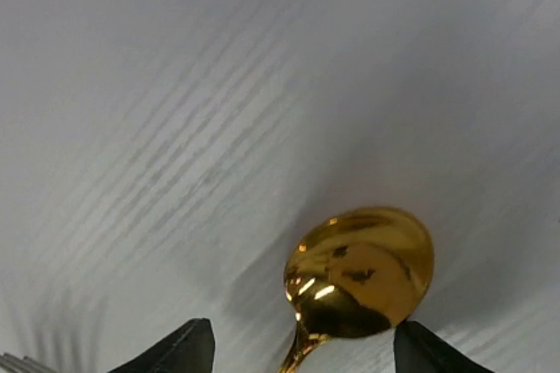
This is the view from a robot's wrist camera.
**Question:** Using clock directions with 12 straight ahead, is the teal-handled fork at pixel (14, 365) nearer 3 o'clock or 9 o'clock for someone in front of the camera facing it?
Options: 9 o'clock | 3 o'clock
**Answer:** 3 o'clock

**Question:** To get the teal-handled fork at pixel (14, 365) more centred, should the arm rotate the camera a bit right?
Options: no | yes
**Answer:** no

